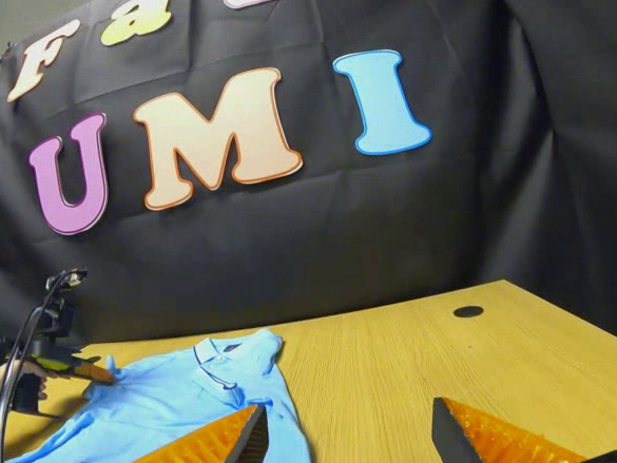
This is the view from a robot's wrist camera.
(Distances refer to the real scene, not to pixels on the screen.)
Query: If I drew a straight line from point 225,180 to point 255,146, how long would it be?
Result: ~4.1 in.
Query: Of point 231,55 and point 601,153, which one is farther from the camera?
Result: Point 231,55.
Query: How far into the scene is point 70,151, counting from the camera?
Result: ~26.9 in.
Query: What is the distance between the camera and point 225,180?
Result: ~27.2 in.
